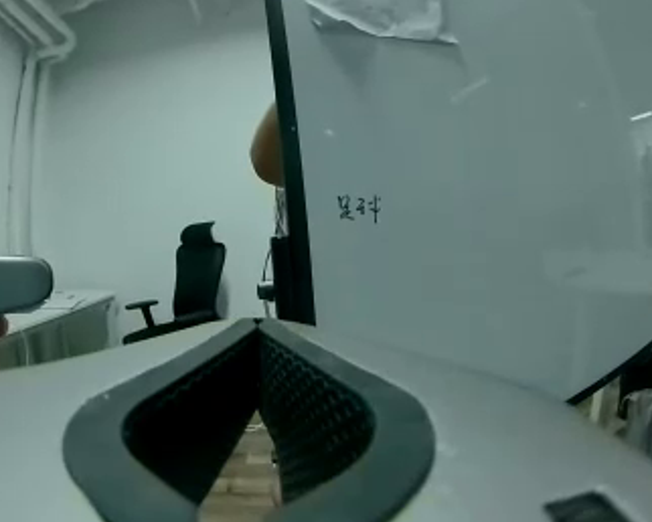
Does the spot at pixel (197, 152) or the whiteboard @ (505, 132) sit farther from the camera? Answer: spot at pixel (197, 152)
What distance separates the spot at pixel (92, 37) from the whiteboard @ (505, 132)? (in metres) No need to be exact. Number only. Answer: 3.0
How do the spot at pixel (511, 92) and the spot at pixel (156, 7) compare, which is closer to the camera? Answer: spot at pixel (511, 92)
Which of the spot at pixel (92, 37) or the spot at pixel (466, 314) is the shorter distance from the camera? Answer: spot at pixel (466, 314)
Is the spot at pixel (221, 67) more than 4 m from where the picture was taken? (yes/no) Answer: No
